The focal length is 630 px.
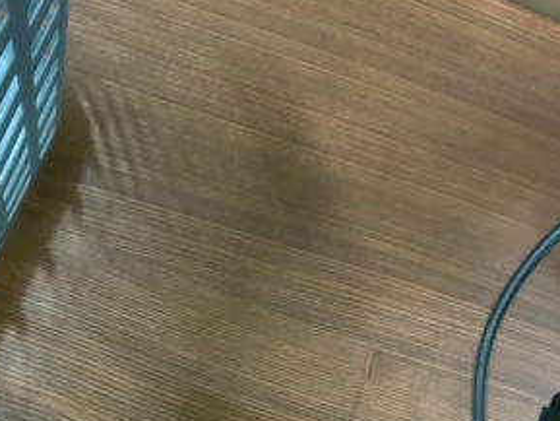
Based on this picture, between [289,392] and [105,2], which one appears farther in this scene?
[105,2]

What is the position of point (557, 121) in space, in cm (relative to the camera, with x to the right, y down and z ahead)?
(19.7, -6.4, 46.6)

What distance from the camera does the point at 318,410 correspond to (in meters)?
0.366

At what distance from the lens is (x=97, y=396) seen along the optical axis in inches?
13.31

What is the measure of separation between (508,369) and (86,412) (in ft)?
0.840

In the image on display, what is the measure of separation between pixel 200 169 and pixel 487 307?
202 mm

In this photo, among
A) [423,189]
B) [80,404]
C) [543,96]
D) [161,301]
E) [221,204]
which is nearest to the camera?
[80,404]

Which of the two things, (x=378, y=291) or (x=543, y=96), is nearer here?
(x=378, y=291)

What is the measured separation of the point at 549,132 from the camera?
1.513 feet

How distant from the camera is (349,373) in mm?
377

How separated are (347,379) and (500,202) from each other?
0.531ft

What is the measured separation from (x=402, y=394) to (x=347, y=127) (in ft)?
0.566

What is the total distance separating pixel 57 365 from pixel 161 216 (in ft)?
0.341

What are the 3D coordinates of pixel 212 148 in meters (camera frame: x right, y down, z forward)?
(-0.044, -0.039, 0.396)

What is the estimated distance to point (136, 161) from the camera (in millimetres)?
382

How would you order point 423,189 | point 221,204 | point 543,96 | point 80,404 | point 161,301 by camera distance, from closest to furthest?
point 80,404 → point 161,301 → point 221,204 → point 423,189 → point 543,96

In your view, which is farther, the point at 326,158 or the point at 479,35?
the point at 479,35

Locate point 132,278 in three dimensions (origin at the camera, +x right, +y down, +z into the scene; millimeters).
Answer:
(-86, 40, 361)

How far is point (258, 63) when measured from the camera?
42.1cm

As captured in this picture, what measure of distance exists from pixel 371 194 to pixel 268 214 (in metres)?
0.070

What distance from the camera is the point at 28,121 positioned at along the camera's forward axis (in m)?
0.252

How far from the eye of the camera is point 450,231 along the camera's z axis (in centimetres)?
42.0

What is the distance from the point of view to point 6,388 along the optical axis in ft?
1.074
